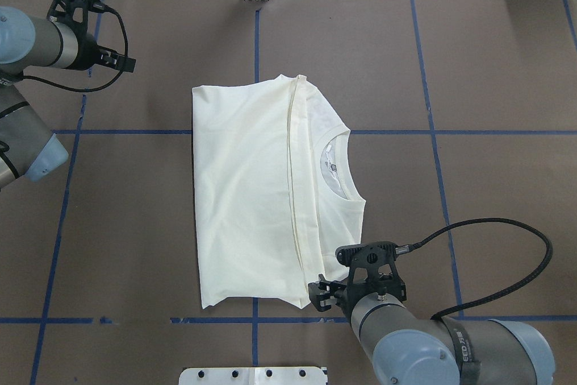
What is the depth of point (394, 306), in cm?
49.5
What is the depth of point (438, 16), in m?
1.021
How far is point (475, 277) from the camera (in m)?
0.790
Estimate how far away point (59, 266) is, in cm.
79.0
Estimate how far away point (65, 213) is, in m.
0.825
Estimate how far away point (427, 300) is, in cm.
77.3
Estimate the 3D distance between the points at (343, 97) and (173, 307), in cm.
59.1
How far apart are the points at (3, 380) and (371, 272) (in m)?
0.679
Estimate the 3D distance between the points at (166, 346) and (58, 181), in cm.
41.8
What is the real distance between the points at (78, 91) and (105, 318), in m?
0.517
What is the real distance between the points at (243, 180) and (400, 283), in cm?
37.5
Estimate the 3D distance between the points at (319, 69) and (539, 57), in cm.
54.5
